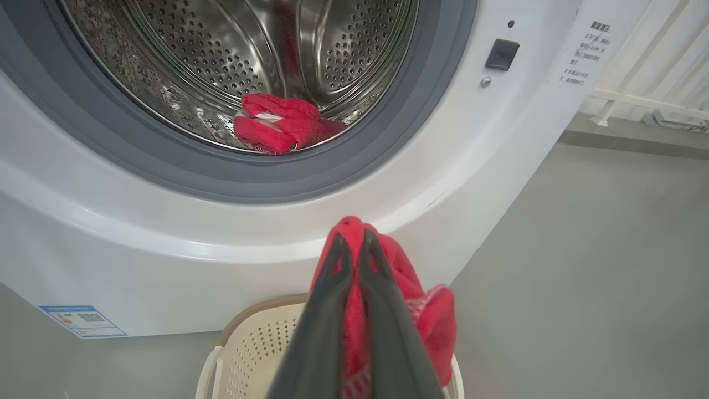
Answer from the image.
Determine whether the basket @ (248, 343) is located at a distance greater than 16 cm from the camera. Return JSON.
Answer: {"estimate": true}
Give me the range from the camera to point (576, 297). [centimeters] Return JSON.
Answer: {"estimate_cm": 64.4}
What's the range from the camera to point (249, 368)? [centimeters] Return JSON.
Answer: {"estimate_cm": 40.3}
Estimate the camera's range to point (584, 90). [centimeters] Return JSON.
Answer: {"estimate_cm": 22.5}
I'd like the distance from the camera to point (503, 288). [centimeters] Return JSON.
Answer: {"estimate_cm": 63.1}
